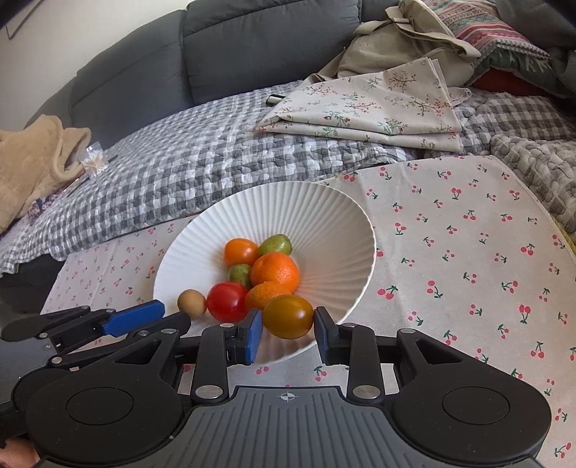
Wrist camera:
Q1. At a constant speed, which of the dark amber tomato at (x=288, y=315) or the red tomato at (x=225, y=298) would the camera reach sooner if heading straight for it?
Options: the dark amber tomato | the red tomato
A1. the dark amber tomato

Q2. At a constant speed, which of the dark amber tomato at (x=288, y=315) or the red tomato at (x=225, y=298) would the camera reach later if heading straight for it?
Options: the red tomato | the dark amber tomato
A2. the red tomato

